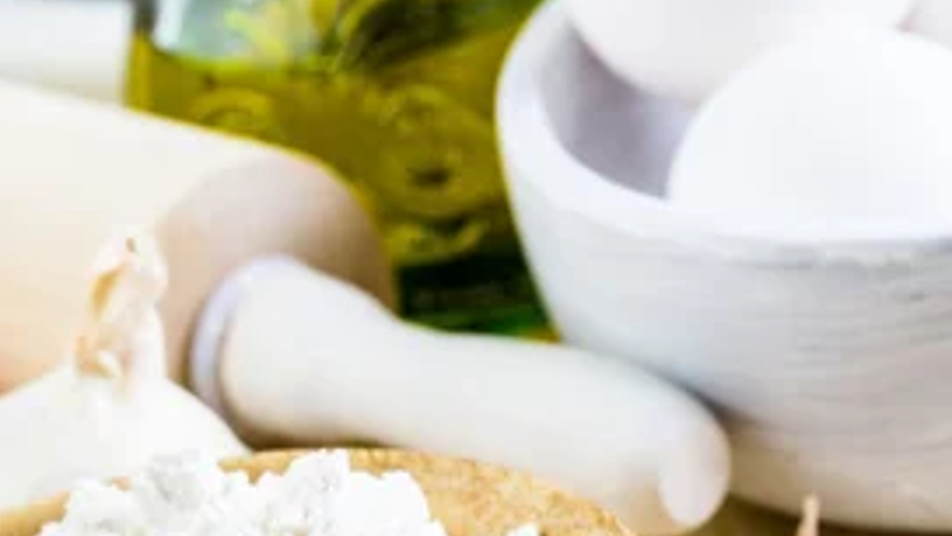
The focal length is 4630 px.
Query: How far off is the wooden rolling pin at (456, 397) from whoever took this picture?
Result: 0.675 m
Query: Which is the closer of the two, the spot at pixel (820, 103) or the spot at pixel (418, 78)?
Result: the spot at pixel (820, 103)
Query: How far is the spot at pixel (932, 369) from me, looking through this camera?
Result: 0.631 m
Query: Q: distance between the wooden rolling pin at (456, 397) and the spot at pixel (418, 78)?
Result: 0.080 m
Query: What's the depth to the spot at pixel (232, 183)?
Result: 0.713 m
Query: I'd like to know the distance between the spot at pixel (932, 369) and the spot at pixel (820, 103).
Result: 0.040 m
